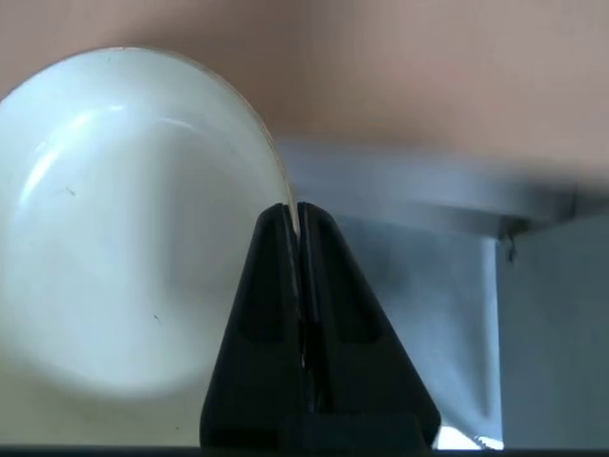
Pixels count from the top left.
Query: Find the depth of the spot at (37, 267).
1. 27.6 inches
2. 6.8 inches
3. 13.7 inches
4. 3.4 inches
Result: 2.
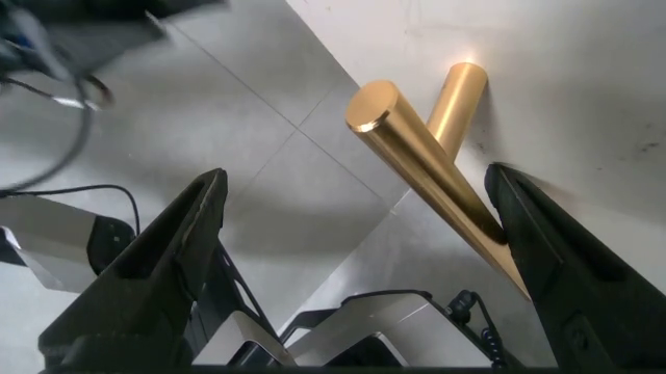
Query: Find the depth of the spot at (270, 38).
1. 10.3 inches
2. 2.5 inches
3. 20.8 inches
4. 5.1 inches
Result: 3.
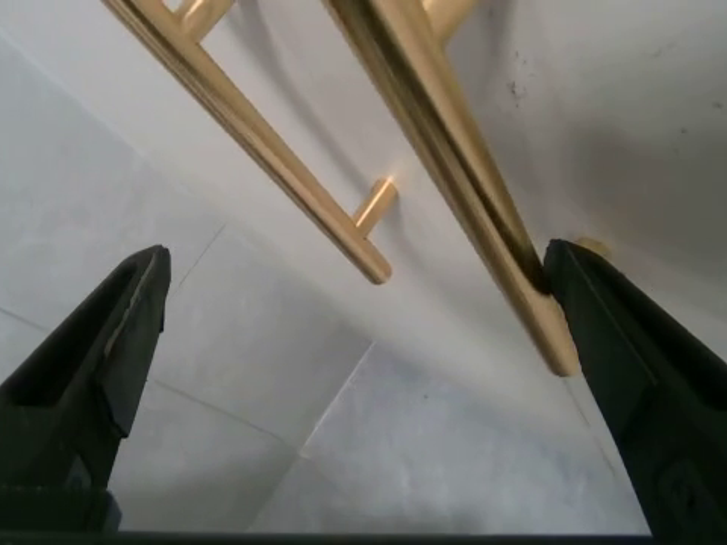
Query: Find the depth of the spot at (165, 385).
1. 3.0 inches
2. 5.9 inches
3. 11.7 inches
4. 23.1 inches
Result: 4.
